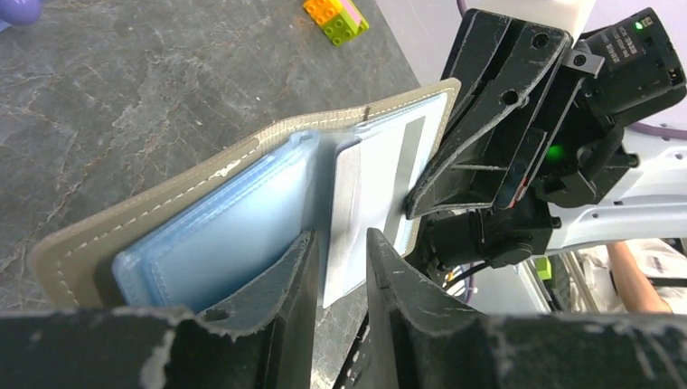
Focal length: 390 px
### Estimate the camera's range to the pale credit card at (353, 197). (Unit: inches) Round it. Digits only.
6

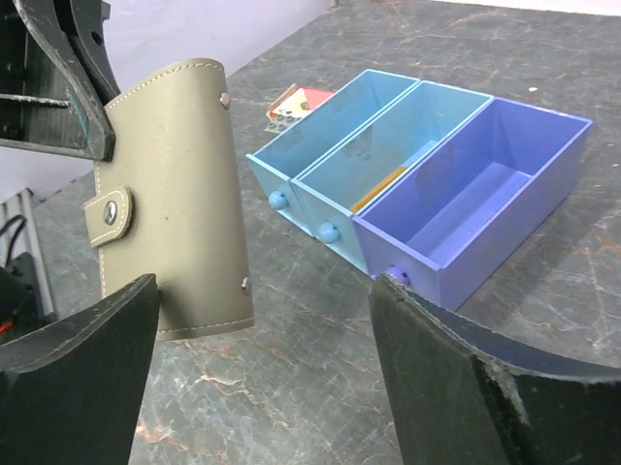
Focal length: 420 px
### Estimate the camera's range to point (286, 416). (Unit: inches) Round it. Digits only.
12

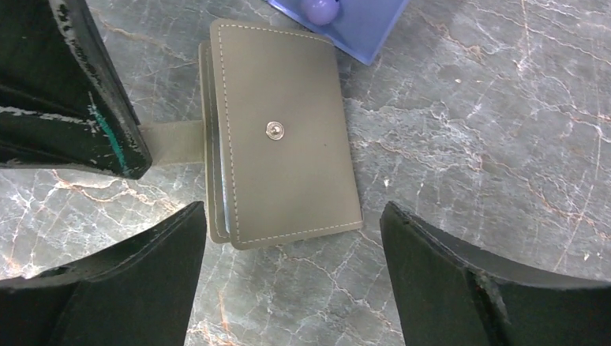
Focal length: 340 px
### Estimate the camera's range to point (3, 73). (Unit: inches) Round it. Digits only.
4

